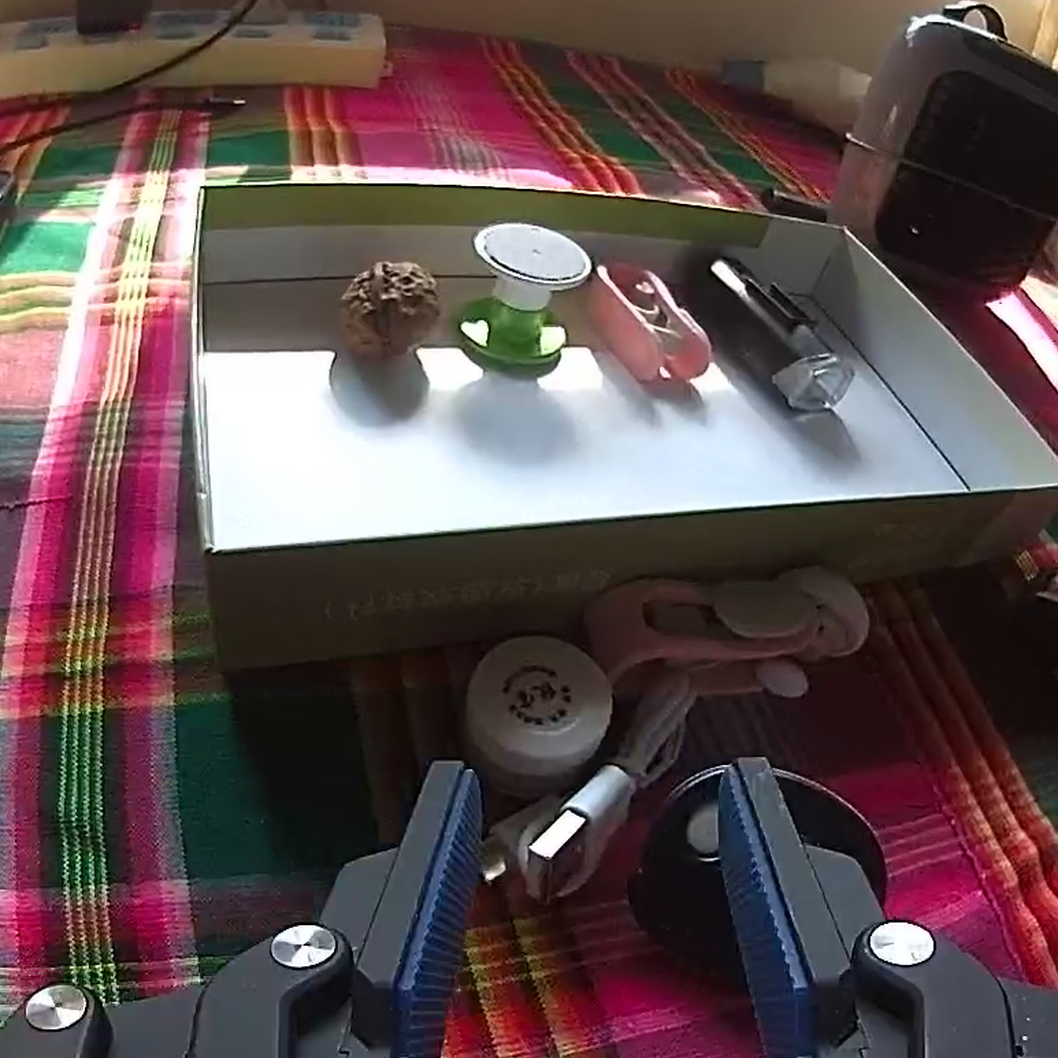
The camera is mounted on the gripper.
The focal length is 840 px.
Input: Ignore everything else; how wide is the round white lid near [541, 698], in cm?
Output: About 2.6cm
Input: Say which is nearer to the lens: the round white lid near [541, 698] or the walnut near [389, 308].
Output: The round white lid
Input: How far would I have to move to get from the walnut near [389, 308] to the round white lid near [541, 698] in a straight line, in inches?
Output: About 4.8in
